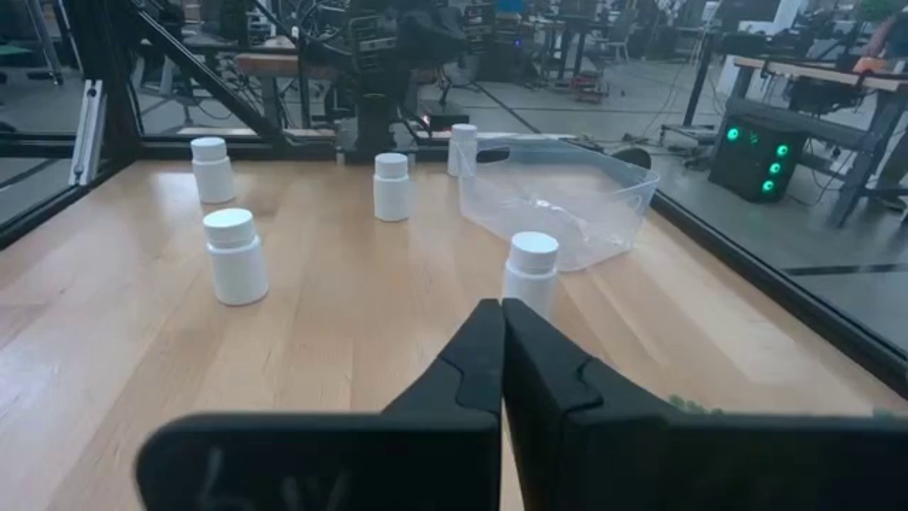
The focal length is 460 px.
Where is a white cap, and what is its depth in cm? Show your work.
Location: (534, 246)
Opposite edges: (511, 249), (556, 256)
Apparent size = √((556 − 511)² + (256 − 249)²) = 46 px
True size ≈ 3.3 cm
Distance = focal length × true size / apparent size = 460 × 3.3 / 46 = 33.0 cm
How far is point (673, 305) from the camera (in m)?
0.40
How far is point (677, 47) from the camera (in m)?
3.89
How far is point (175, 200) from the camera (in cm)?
53.5
